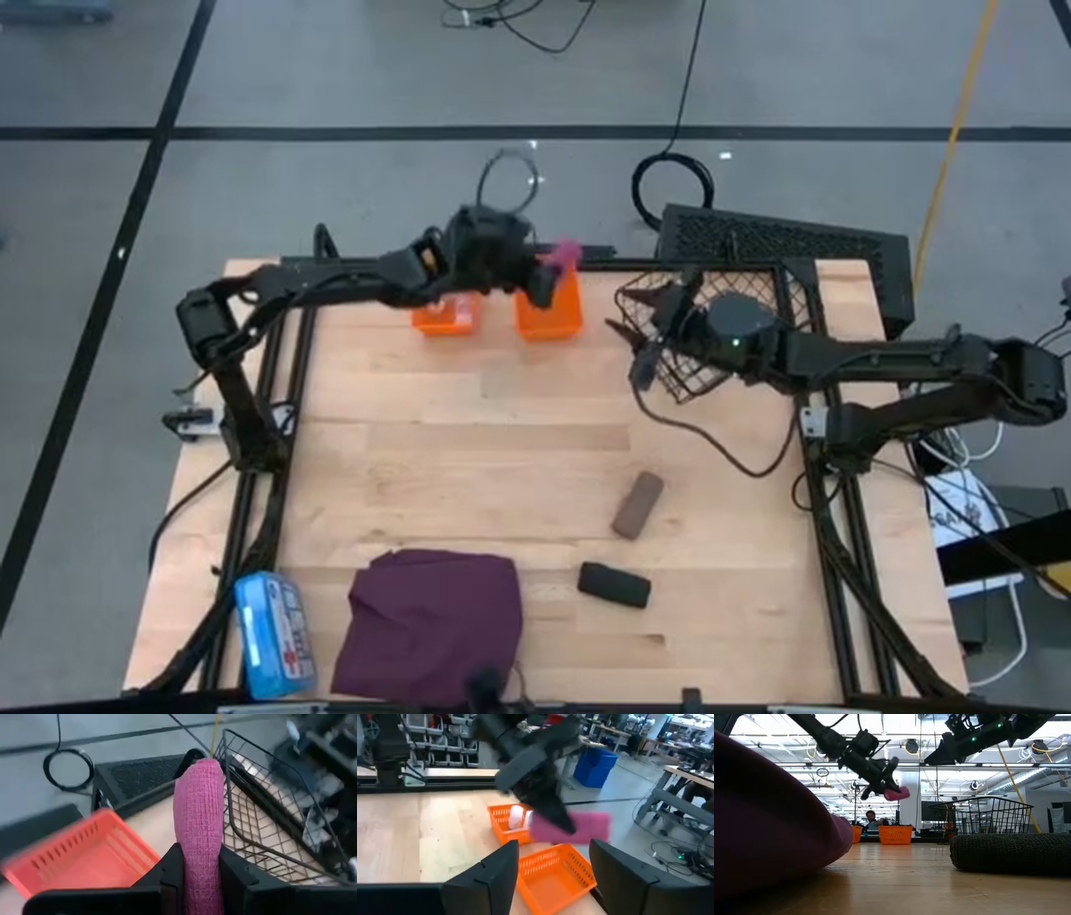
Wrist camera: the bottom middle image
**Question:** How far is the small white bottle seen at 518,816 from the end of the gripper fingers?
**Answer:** about 36.4 cm

